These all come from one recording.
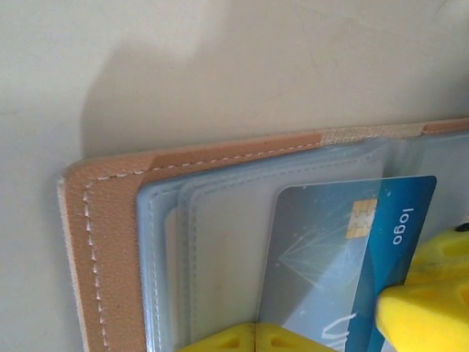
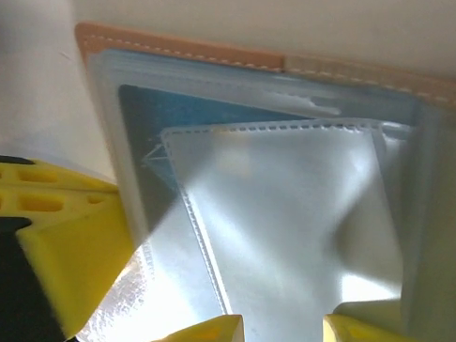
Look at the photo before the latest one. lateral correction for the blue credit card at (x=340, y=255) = 2.2 centimeters right
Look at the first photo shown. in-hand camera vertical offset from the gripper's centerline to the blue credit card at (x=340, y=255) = 2.0 centimeters up
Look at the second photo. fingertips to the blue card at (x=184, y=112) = 6.0 centimeters
